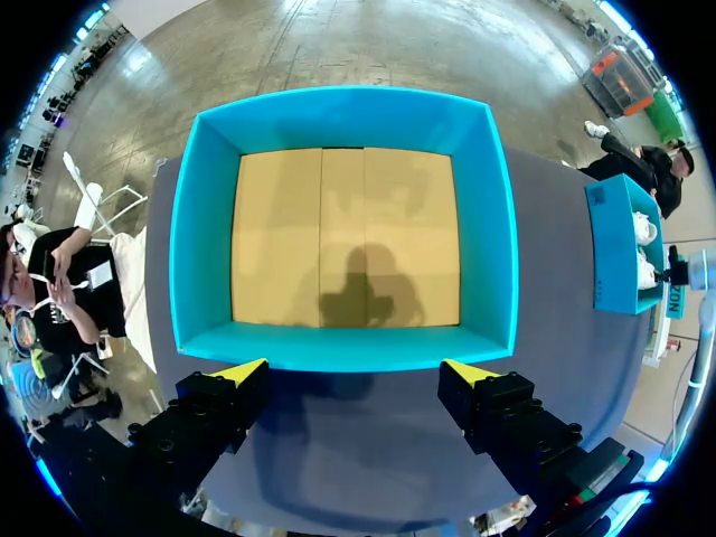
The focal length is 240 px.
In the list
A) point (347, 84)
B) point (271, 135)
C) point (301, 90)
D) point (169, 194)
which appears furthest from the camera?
point (347, 84)

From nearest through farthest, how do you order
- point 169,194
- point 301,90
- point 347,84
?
point 301,90
point 169,194
point 347,84

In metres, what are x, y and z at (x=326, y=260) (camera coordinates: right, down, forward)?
(-0.043, -0.020, 0.339)

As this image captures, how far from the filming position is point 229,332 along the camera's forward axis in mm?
276

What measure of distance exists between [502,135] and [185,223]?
1.630m

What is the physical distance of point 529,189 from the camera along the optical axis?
0.345 m

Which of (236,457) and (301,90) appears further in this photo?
(236,457)

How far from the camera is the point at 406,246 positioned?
0.339 meters

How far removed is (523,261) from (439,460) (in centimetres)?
41.8

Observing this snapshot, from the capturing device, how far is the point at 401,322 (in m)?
0.339

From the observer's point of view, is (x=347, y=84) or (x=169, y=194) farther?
(x=347, y=84)

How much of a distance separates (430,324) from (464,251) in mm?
122

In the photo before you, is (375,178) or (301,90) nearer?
(301,90)

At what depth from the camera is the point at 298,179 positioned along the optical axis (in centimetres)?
33.8

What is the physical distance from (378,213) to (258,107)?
22.6 centimetres

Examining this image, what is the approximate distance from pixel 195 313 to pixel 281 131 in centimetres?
27.4

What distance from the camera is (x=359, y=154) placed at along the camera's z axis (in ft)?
1.109

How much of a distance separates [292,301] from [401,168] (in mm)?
262

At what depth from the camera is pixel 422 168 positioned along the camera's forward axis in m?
0.338

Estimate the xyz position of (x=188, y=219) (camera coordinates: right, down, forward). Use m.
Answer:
(-0.200, -0.065, 0.225)

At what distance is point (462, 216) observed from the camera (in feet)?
1.054

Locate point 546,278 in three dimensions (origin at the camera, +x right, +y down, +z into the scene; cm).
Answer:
(36.4, 0.7, 34.5)

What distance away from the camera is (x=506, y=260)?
21.5 centimetres
